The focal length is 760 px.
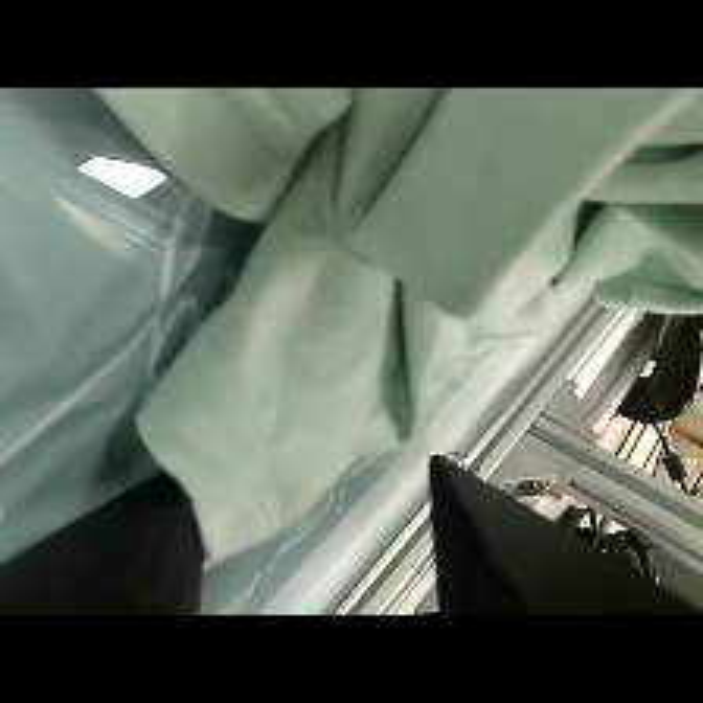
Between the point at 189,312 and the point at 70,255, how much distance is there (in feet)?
0.099

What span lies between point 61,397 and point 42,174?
0.131 ft

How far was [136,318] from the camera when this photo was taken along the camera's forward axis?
0.440 ft

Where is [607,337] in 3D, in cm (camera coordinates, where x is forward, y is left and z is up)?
(40.4, -15.0, 1.4)

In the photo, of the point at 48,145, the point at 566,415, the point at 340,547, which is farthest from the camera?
the point at 566,415

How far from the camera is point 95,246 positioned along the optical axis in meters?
0.120

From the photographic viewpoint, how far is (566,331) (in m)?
0.349

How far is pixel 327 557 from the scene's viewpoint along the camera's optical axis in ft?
0.853

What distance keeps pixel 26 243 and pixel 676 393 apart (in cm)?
51.5

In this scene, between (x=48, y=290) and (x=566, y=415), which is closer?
(x=48, y=290)

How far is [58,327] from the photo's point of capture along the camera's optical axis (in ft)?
0.402

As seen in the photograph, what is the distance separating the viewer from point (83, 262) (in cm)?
12.0

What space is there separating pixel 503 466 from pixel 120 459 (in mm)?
246

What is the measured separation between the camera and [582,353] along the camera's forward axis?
1.239ft

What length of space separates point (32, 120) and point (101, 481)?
7.3cm

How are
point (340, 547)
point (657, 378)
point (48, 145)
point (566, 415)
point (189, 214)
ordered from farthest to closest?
1. point (657, 378)
2. point (566, 415)
3. point (340, 547)
4. point (189, 214)
5. point (48, 145)

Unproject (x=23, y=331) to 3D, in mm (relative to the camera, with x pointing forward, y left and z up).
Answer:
(118, 47, 5)

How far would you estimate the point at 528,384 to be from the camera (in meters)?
0.341

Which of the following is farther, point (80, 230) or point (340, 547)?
point (340, 547)

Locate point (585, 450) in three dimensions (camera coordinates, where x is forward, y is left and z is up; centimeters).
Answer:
(36.5, -12.5, -4.2)

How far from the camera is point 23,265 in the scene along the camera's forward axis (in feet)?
0.368

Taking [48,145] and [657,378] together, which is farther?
[657,378]

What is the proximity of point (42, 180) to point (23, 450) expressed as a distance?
0.157 ft
